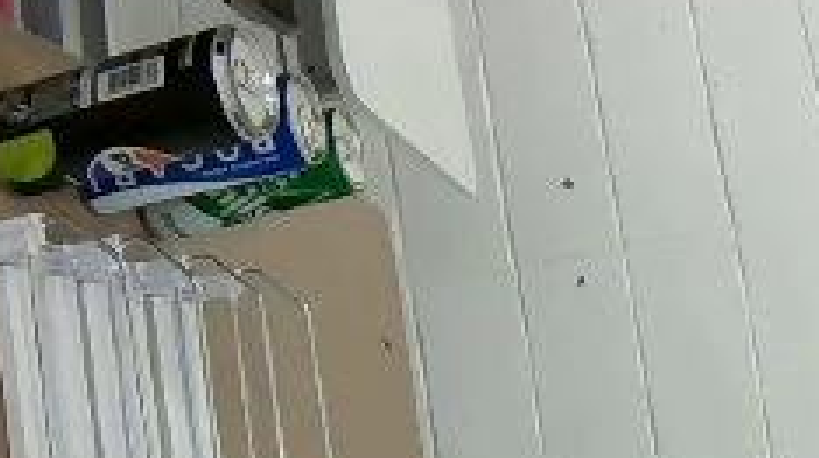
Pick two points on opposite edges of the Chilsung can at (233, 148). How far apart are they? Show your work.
Real span ≈ 13.4 cm
Edge pixels: (94, 208), (319, 112)
Apparent span = √((319 - 94)² + (208 - 112)²) = 245 px
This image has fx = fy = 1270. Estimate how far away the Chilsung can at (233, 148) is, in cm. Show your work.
Distance from the camera = focal length · real span / apparent span = 1270 · 13.4 / 245 = 69.5 cm
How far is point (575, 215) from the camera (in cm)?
216.1
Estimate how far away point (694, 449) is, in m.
2.098
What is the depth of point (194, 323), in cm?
76.3
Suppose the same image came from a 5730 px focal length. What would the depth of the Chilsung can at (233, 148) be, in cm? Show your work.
Distance from the camera = focal length · real span / apparent span = 5730 · 13.4 / 245 = 313.4 cm
